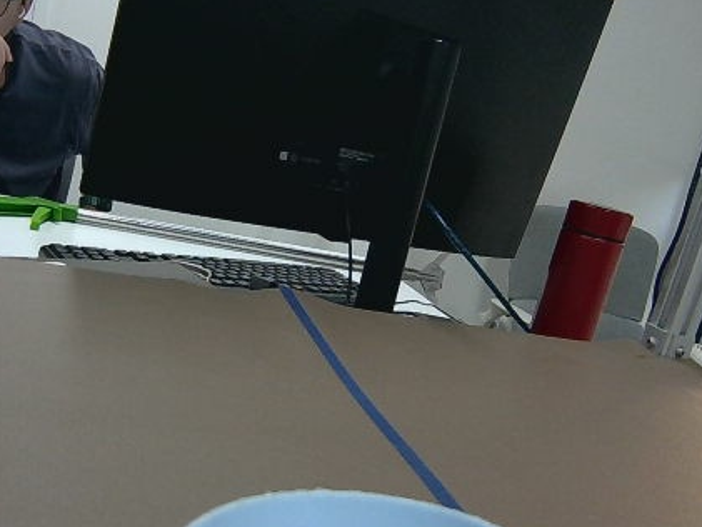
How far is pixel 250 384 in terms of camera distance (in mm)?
429

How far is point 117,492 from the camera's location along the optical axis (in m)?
0.291

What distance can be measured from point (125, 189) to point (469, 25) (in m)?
0.376

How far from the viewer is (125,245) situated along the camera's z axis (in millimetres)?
1021

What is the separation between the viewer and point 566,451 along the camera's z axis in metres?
0.460

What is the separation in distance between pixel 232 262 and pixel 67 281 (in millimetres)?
516

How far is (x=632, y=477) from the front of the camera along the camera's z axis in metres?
0.448

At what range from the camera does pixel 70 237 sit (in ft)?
3.294

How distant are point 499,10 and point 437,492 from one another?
0.571 meters

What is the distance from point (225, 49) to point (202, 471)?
43.7 cm

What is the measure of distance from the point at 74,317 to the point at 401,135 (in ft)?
1.130

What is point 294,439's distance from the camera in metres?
0.378

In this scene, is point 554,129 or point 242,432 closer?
point 242,432

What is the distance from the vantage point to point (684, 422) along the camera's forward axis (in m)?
0.574

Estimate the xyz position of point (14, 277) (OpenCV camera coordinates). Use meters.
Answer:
(-0.224, 0.009, 0.494)

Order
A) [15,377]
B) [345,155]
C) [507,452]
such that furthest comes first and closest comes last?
[345,155] → [507,452] → [15,377]

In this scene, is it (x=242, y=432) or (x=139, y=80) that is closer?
(x=242, y=432)

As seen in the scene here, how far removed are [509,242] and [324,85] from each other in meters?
0.334

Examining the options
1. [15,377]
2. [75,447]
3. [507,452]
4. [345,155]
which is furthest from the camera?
[345,155]

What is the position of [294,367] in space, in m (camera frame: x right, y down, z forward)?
(-0.035, 0.064, 0.472)

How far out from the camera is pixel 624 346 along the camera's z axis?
0.744 meters

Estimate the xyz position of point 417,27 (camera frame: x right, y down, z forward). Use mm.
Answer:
(63, -227, 746)

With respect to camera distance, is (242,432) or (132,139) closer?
(242,432)
